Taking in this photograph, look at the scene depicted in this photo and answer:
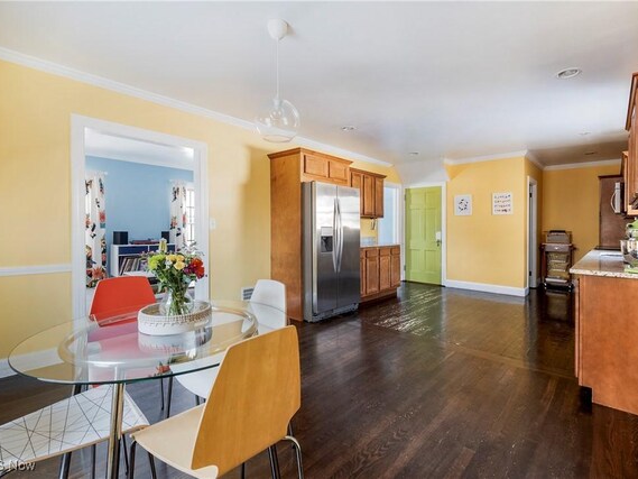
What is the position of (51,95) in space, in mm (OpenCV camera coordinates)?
(-2274, -1222, 2934)

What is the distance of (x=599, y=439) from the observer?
73.3 inches

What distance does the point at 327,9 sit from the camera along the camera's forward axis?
2.08 m

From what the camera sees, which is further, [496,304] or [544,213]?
[544,213]

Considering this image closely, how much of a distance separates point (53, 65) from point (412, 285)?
6245 mm

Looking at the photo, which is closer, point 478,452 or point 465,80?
point 478,452

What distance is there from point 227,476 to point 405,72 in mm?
3132

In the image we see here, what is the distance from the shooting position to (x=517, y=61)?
2.64 m

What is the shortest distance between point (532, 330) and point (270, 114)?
3727 mm

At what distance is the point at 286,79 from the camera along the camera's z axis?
3.03 meters

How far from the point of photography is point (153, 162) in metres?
7.46

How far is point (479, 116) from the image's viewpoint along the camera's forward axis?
12.9ft

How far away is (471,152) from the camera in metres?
5.74

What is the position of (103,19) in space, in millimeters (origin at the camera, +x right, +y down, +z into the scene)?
(-1415, -1450, 2260)

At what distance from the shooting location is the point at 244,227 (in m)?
4.32

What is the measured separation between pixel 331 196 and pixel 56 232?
9.43 feet

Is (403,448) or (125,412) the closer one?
(125,412)

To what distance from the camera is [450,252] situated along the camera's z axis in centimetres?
662

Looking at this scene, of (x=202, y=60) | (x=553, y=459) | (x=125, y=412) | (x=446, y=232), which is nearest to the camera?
(x=125, y=412)

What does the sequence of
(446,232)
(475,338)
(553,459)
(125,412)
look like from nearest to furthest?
(125,412)
(553,459)
(475,338)
(446,232)

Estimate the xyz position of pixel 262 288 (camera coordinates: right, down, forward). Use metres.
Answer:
(-0.40, 0.36, 2.43)

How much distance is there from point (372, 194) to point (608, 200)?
389cm

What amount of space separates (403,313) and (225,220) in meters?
2.70
